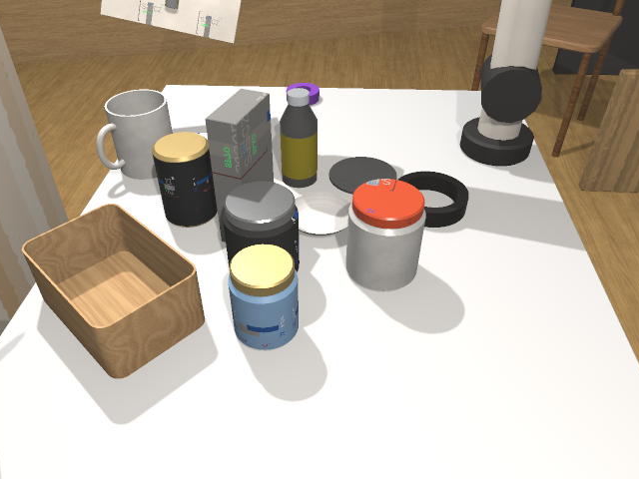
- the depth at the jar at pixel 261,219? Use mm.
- From the viewpoint of this photo, the jar at pixel 261,219 is 589mm away.
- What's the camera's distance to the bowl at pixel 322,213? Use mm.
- The distance between the lens and the bowl at pixel 322,213 is 764mm.
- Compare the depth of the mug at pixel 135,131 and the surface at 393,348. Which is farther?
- Ranking the mug at pixel 135,131 and the surface at 393,348 by depth, the farther comes out as the mug at pixel 135,131.
